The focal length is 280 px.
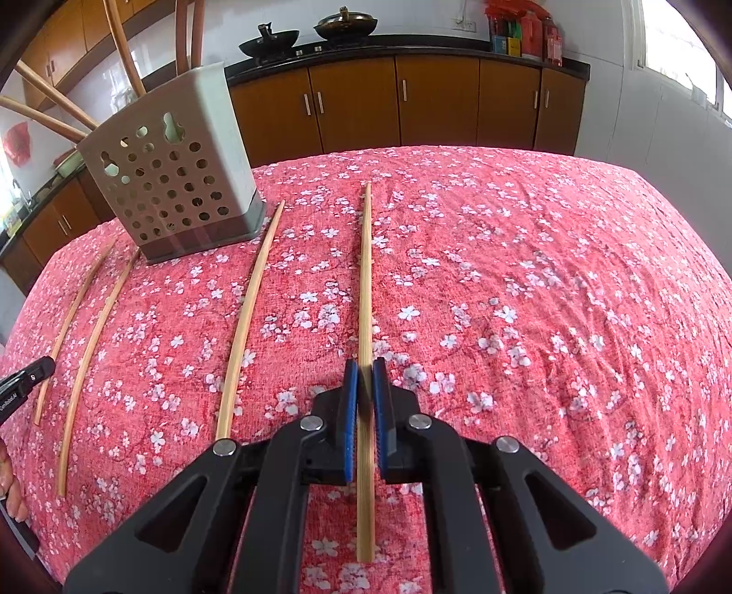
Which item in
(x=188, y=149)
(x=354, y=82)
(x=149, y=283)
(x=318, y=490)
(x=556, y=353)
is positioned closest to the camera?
(x=318, y=490)

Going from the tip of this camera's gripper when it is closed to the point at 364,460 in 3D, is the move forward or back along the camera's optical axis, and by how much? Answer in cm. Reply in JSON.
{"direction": "back", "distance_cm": 2.7}

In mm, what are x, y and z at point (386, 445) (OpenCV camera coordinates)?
(6, 42, 71)

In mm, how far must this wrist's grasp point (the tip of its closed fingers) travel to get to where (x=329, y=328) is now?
36

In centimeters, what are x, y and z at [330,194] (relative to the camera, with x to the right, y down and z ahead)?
(-3.2, -9.4, 24.6)

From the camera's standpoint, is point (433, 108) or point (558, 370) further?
point (433, 108)

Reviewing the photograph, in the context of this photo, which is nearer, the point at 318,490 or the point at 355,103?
the point at 318,490

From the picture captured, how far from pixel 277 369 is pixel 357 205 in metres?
0.152

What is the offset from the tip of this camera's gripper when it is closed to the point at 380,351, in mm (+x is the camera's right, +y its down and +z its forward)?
(6, -9, 10)

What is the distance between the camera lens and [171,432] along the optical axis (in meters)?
0.114

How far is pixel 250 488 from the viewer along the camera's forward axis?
63 millimetres

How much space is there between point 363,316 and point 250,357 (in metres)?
0.066

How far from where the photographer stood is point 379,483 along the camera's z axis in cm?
9.8

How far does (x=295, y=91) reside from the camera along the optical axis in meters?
0.976

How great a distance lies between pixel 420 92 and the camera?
1041 mm

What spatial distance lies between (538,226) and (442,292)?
0.119m

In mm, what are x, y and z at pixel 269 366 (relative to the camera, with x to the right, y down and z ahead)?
(-50, 36, 139)

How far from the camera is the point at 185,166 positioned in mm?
156

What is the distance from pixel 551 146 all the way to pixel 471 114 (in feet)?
1.962

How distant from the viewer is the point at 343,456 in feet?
0.224

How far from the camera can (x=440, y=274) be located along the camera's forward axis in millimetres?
171

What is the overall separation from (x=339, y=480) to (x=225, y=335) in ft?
0.393

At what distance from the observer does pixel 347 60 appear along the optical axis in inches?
35.19

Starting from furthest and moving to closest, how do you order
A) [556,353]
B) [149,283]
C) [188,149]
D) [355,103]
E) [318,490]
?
1. [355,103]
2. [149,283]
3. [188,149]
4. [556,353]
5. [318,490]

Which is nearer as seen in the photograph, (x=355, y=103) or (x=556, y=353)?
(x=556, y=353)

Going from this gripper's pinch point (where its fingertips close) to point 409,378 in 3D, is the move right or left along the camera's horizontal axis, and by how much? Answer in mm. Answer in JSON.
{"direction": "right", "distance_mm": 19}

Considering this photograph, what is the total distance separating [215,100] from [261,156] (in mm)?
1264
